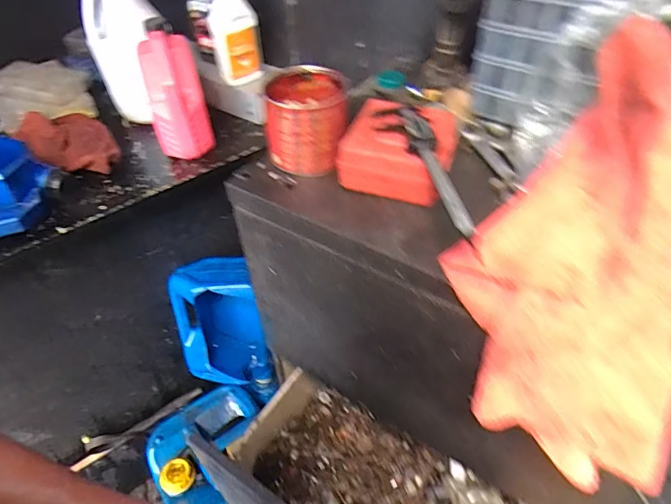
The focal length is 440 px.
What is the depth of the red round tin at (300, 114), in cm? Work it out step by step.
Opposite edges: (305, 65), (305, 176)
Physical span ≈ 13.7 cm
Span in the image = 176 - 65 = 111 px
Distance from the camera = focal length × physical span / span in the image = 440 × 13.7 / 111 = 54.3 cm
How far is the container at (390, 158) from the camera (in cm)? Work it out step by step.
Opposite edges: (342, 138), (453, 162)
Physical span ≈ 13.4 cm
Span in the image = √((453 - 342)² + (162 - 138)²) = 114 px
Distance from the camera = focal length × physical span / span in the image = 440 × 13.4 / 114 = 51.7 cm
